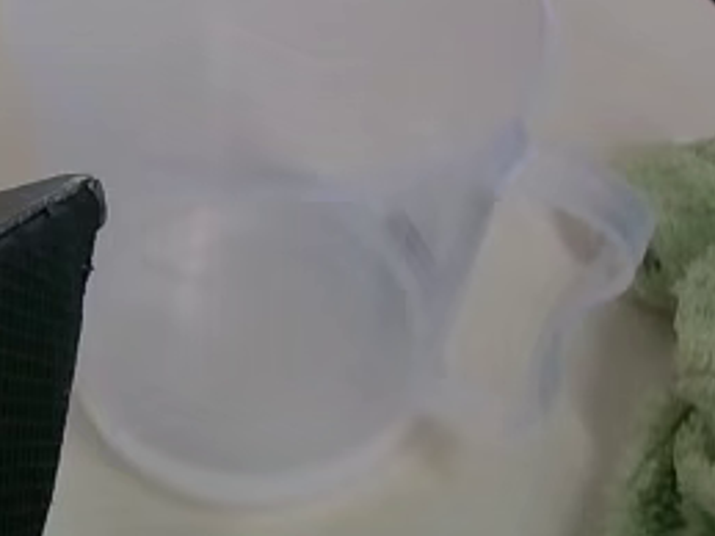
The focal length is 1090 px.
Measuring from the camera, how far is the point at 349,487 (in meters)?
0.244

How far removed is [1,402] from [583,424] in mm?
203

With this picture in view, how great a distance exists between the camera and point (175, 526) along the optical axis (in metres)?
0.233

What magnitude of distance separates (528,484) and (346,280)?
0.215 feet

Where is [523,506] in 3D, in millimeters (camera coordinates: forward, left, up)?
(247, -36, -52)

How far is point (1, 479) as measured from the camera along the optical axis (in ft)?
0.252

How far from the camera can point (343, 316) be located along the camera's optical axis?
27.0 cm

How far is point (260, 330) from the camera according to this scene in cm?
26.3

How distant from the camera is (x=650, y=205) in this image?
273mm

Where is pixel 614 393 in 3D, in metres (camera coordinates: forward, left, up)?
(0.268, -0.061, -0.029)

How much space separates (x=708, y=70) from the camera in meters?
0.351

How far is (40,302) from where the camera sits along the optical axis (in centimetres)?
8.5

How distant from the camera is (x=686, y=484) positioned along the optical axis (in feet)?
0.744

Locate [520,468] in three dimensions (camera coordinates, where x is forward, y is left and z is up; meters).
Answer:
(0.253, -0.036, -0.044)
